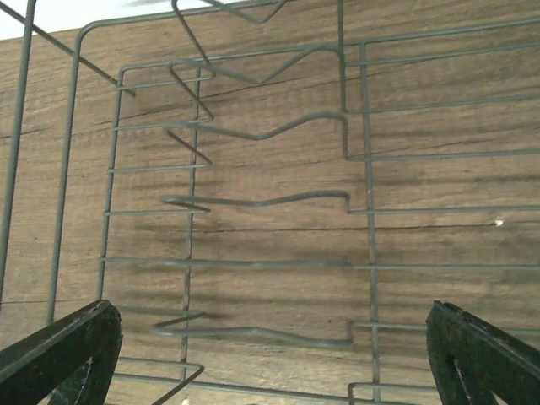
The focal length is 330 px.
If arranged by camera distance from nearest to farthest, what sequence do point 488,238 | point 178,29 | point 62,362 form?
point 62,362 → point 488,238 → point 178,29

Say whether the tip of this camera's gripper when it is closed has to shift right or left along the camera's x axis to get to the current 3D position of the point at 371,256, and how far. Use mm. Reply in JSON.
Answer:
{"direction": "right", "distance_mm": 60}

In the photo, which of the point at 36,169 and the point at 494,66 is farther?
the point at 36,169

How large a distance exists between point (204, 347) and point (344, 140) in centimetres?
16.0

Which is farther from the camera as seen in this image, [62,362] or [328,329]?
[328,329]

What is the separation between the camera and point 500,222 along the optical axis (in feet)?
0.615

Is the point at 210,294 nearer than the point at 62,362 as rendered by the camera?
No

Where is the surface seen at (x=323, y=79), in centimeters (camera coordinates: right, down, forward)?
(3.7, -8.3, 22.1)

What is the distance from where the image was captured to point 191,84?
0.801ft

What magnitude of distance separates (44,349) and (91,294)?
196mm

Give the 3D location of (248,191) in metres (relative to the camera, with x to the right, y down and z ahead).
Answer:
(-0.013, -0.008, 0.223)

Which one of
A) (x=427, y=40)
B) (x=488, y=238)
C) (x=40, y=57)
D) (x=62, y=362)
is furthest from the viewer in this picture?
(x=40, y=57)

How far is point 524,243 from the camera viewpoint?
0.602 feet

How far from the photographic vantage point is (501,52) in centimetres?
19.9

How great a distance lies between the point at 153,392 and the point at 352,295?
148mm

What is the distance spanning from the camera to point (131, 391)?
223mm

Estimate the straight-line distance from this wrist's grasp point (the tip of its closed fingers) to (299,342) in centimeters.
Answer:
12.0

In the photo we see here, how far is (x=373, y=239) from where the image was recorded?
0.636 ft

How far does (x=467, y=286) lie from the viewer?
0.613ft

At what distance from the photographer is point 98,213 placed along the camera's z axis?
0.246m

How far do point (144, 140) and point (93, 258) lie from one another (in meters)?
0.096

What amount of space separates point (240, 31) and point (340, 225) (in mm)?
158

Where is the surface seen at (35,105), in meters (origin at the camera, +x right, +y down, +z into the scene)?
(-0.195, -0.082, 0.273)

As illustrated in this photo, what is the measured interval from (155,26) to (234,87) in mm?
89

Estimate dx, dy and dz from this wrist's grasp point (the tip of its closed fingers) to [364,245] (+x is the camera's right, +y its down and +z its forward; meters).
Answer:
(0.057, -0.008, 0.107)

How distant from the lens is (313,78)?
0.732 feet

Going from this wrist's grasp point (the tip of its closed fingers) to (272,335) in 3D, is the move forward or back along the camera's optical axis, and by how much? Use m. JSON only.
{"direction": "forward", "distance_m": 0.111}
